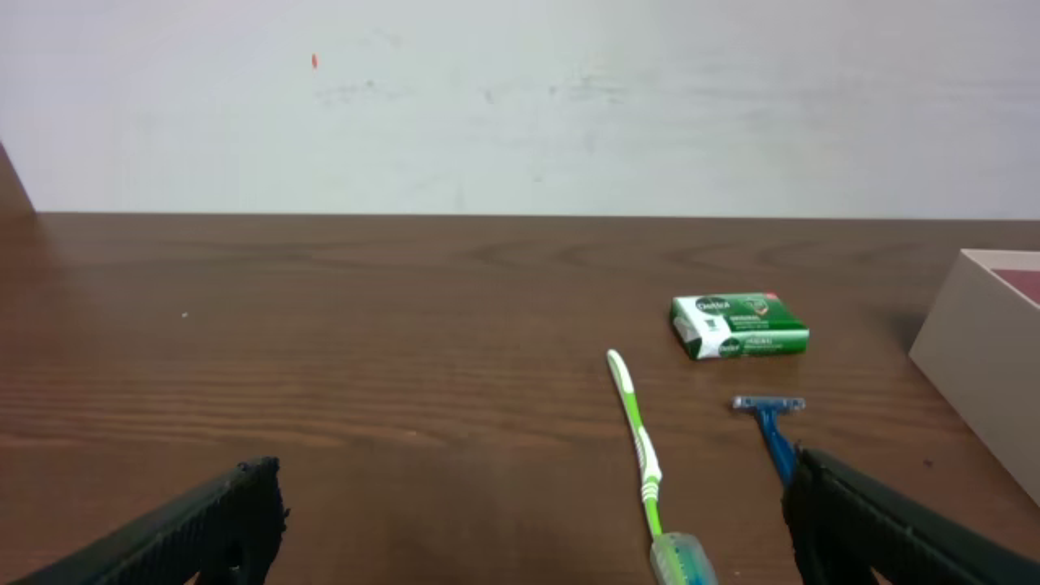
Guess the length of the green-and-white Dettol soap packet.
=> 0.092 metres
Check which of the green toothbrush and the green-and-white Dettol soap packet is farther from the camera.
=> the green-and-white Dettol soap packet
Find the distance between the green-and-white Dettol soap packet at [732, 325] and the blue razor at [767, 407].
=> 0.067 metres
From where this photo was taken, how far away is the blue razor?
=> 0.338 metres
